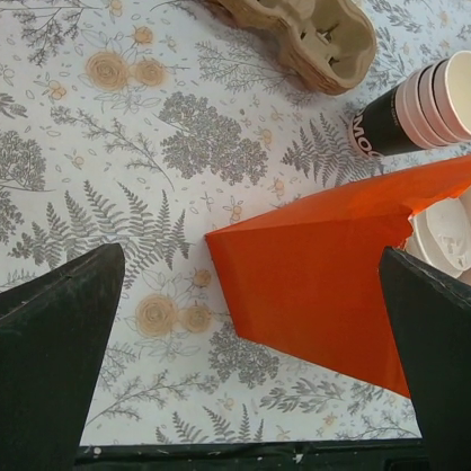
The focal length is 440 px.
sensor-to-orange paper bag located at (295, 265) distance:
31.7 cm
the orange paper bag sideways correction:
Right by 2.9 cm
